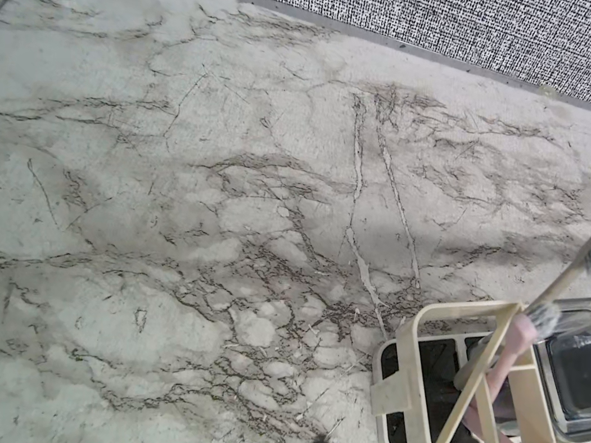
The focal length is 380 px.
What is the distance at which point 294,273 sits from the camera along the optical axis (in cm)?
32.0

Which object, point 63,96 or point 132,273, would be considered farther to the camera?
point 63,96

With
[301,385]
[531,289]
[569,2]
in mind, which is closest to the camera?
[301,385]

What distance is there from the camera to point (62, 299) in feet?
1.02

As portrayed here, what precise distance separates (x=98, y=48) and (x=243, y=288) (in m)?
0.26

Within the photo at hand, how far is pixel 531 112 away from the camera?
1.351 feet

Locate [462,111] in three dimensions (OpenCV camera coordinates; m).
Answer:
(0.192, -0.120, 0.408)

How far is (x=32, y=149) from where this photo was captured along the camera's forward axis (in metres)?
0.36

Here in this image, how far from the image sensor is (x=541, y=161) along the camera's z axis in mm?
380

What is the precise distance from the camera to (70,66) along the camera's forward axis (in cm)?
40.4

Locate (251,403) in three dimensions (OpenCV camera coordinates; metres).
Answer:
(-0.029, 0.122, 0.277)

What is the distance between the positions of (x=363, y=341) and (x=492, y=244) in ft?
0.52

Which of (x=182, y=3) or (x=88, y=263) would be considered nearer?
(x=88, y=263)

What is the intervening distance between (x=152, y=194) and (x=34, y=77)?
148 millimetres

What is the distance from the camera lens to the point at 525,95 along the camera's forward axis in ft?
1.39

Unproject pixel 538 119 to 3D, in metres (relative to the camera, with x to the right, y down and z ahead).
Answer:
(0.293, -0.118, 0.407)

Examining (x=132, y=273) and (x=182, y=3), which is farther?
(x=182, y=3)

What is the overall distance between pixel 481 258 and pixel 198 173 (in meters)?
0.27

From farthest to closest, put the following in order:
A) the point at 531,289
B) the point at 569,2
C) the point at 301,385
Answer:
the point at 569,2 → the point at 531,289 → the point at 301,385

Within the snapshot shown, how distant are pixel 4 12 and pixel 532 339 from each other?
0.51 metres

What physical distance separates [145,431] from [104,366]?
51 millimetres

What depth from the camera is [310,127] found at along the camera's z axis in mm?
387

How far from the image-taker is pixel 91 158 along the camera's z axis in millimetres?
362
